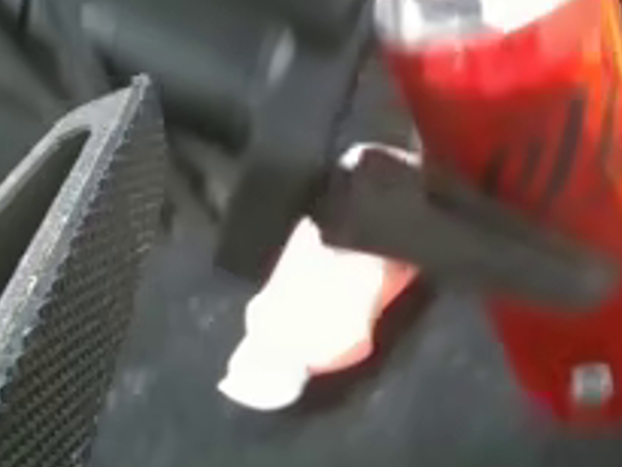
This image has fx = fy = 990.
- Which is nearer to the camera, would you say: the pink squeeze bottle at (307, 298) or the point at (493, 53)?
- the point at (493, 53)
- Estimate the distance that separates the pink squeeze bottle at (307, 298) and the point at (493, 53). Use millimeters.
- 198mm
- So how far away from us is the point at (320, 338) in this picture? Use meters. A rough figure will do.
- 0.38m
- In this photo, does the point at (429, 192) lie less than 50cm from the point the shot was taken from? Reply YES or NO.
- YES
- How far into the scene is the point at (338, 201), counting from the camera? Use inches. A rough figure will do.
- 9in
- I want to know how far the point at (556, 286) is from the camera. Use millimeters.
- 237mm
